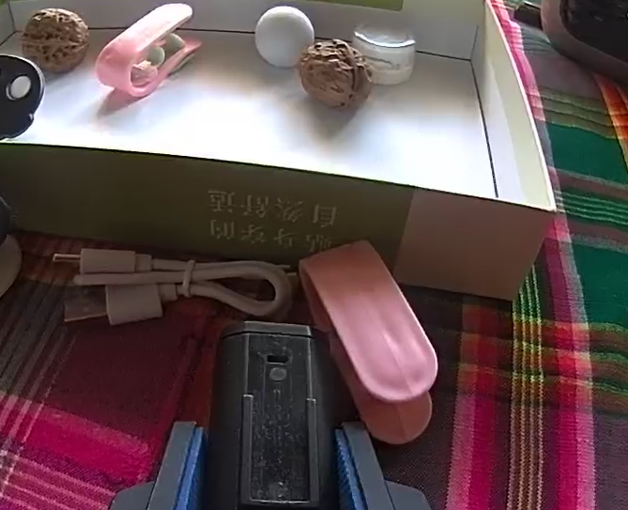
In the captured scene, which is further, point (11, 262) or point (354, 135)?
point (354, 135)

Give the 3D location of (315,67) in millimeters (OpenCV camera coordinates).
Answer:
(1, -69, 206)

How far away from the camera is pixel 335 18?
9.86 inches

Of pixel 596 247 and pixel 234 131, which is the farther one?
pixel 234 131

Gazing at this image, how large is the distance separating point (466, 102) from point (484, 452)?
0.495 ft

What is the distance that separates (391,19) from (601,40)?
11.1 cm

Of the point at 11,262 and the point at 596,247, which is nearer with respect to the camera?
the point at 11,262

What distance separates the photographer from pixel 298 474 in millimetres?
101

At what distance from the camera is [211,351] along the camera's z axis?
0.14 metres

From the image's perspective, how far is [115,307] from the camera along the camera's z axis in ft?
0.47

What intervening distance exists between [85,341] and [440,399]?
0.09 metres

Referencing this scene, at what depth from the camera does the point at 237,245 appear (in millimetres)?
159

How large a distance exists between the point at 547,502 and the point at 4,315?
15.3 cm

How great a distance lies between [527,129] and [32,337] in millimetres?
155

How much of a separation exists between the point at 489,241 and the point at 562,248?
50mm

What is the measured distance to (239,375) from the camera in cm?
11.7

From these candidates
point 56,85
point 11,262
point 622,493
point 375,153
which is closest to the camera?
point 622,493

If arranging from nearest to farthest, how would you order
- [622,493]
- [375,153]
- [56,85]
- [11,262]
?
1. [622,493]
2. [11,262]
3. [375,153]
4. [56,85]

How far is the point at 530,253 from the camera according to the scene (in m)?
0.15

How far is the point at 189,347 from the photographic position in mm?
145

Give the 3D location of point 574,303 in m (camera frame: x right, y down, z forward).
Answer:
(0.080, 0.014, 0.164)

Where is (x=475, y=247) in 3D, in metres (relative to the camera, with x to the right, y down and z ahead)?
(0.042, -0.002, 0.147)

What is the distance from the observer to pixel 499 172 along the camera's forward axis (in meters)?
0.19
